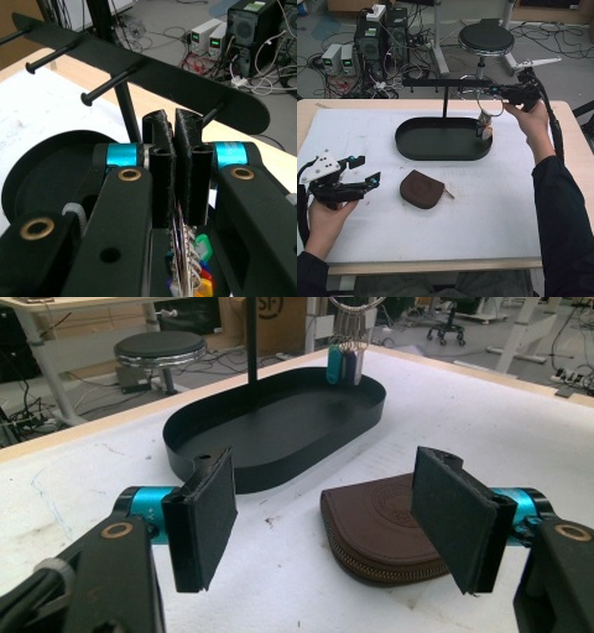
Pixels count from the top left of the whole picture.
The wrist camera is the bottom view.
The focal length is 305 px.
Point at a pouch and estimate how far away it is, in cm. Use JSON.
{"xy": [381, 528], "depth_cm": 21.0}
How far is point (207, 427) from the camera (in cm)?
36.3
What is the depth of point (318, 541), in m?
0.233
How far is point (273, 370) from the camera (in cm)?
56.0
